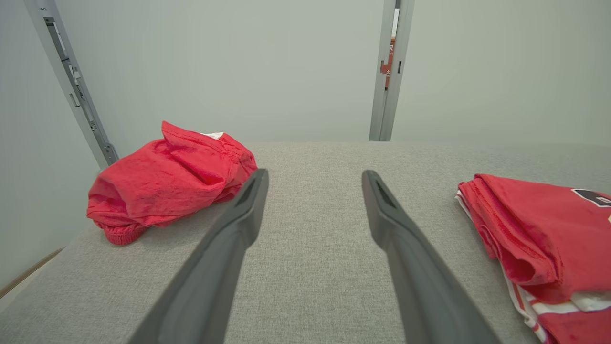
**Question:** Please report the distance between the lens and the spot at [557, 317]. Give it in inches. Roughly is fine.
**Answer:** The camera is 7 in from the spot at [557, 317].

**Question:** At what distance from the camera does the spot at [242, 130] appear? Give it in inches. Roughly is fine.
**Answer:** The camera is 32 in from the spot at [242, 130].

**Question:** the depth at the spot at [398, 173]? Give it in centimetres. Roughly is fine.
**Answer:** Depth: 37 cm.

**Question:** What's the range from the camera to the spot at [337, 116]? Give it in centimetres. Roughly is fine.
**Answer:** Around 79 cm.

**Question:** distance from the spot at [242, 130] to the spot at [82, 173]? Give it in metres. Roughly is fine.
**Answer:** I get 0.46 m.

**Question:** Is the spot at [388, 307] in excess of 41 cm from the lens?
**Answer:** No.

